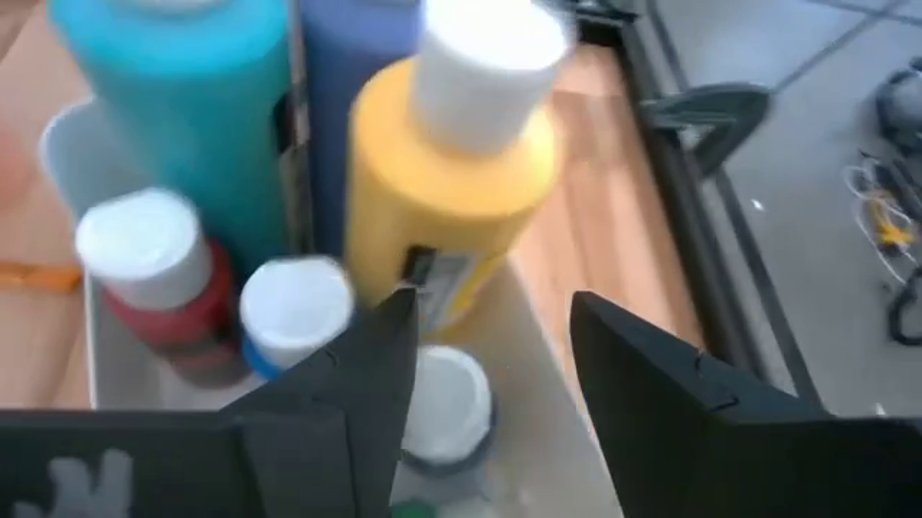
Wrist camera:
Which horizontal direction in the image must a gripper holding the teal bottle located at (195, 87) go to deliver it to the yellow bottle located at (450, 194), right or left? right
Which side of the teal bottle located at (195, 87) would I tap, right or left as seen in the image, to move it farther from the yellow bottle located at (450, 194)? right
